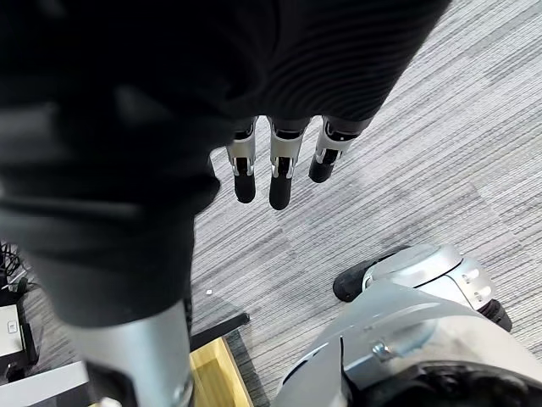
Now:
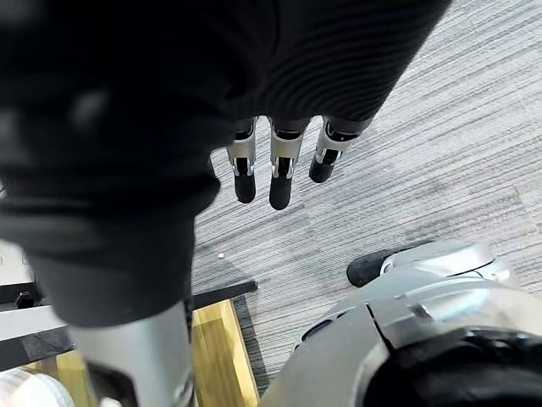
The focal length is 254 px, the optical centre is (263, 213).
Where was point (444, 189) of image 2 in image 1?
[407, 195]
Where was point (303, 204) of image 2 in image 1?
[281, 229]
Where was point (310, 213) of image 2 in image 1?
[289, 236]
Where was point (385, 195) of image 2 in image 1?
[355, 209]
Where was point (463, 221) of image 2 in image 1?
[431, 223]
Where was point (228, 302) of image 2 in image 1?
[220, 340]
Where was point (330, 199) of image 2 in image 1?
[306, 220]
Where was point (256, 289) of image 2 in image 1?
[248, 321]
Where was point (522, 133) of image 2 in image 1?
[467, 133]
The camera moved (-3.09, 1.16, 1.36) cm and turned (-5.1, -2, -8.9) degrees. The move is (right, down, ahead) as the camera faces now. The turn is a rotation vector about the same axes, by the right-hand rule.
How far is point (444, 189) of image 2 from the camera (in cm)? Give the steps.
In image 1: (407, 195)
Lens distortion: small
With the camera's turn undone = (407, 195) rotated by (5.1, 2, 8.9) degrees = (423, 195)
Shift in x = 423 - 444 = -21 px
Pixels from centre = 423 - 263 = 160 px
Depth = (focal length * move right - pixels from centre * move ahead) / shift = (254 * (-3.09) - 160 * 1.36) / (-21) = (-784.86 - 217.6) / (-21) = -1002.46 / (-21) = 47.7 cm
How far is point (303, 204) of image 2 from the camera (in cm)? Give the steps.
In image 1: (281, 229)
Lens distortion: small
With the camera's turn undone = (281, 229) rotated by (5.1, 2, 8.9) degrees = (289, 210)
Shift in x = 289 - 303 = -14 px
Pixels from centre = 289 - 263 = 26 px
Depth = (focal length * move right - pixels from centre * move ahead) / shift = (254 * (-3.09) - 26 * 1.36) / (-14) = (-784.86 - 35.36) / (-14) = -820.22 / (-14) = 58.6 cm
